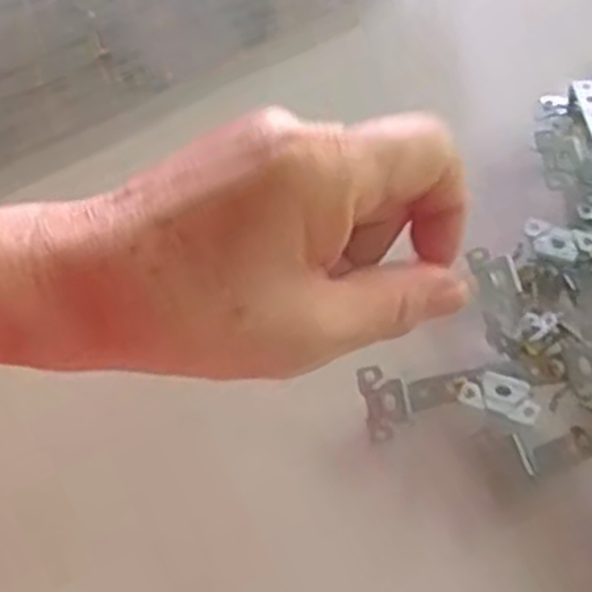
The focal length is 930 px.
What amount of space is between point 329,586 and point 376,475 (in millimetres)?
48

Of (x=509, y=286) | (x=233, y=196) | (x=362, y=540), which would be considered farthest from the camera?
(x=509, y=286)

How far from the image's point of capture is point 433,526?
381mm

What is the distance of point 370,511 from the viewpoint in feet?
1.27

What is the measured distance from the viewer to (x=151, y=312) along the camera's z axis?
0.27 metres

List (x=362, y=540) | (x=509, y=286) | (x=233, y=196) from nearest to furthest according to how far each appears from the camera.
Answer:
(x=233, y=196) < (x=362, y=540) < (x=509, y=286)

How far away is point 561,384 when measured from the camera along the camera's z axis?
39.7 cm

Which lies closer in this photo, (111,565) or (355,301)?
(355,301)

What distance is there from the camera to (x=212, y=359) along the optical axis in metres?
0.28

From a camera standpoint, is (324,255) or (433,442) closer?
(324,255)

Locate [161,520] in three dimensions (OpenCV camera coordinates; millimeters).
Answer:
(-55, 93, 391)

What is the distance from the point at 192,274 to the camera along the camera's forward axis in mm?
262

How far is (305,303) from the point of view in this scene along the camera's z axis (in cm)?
27.1

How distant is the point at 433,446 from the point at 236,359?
0.473 feet

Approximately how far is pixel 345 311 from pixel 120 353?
0.07 metres

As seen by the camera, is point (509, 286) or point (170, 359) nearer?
point (170, 359)

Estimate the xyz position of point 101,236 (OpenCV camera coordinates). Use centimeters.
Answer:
(-5.5, -1.7, 27.0)

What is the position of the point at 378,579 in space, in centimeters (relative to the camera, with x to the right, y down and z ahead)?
(3.3, 11.5, 37.6)

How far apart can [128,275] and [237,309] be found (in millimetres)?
32

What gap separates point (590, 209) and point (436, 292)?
168 mm

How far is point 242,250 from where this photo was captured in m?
0.26

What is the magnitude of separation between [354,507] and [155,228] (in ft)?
0.58

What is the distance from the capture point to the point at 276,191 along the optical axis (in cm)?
25.8
